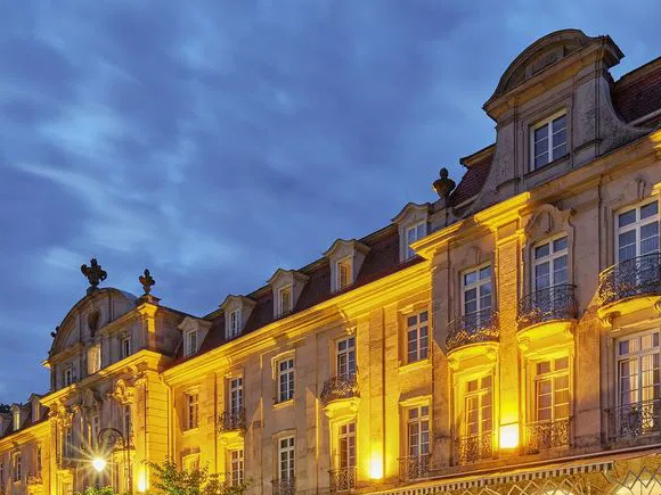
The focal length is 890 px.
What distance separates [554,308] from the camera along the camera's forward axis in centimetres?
2420

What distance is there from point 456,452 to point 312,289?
11199mm

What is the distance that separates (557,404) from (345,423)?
32.2 ft

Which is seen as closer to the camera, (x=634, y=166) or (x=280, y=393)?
(x=634, y=166)

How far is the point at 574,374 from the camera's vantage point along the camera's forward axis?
24.0m

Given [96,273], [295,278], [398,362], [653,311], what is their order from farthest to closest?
[96,273] > [295,278] > [398,362] > [653,311]

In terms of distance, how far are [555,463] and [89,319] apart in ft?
106

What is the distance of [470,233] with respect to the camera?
27.3 m

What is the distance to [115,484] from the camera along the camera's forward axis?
42.0 m

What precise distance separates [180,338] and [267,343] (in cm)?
847

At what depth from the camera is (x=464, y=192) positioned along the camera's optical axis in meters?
29.2

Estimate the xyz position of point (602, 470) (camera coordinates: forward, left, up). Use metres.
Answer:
(22.07, -6.37, -5.35)

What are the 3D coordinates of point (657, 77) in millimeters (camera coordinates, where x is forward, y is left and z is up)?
(24705, -8343, 4372)

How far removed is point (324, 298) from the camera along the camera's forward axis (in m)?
34.1

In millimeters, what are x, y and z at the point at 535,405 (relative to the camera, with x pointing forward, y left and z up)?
(24966, -5452, -4328)

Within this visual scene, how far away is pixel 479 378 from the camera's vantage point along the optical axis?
87.5 feet

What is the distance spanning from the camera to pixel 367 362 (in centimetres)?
3155

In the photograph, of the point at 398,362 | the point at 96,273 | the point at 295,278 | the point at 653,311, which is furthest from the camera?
the point at 96,273

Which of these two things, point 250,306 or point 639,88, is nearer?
point 639,88

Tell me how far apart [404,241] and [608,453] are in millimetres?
11055

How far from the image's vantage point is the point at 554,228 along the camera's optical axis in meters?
25.2

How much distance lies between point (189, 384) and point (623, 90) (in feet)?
77.8

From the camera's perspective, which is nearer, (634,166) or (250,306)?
(634,166)
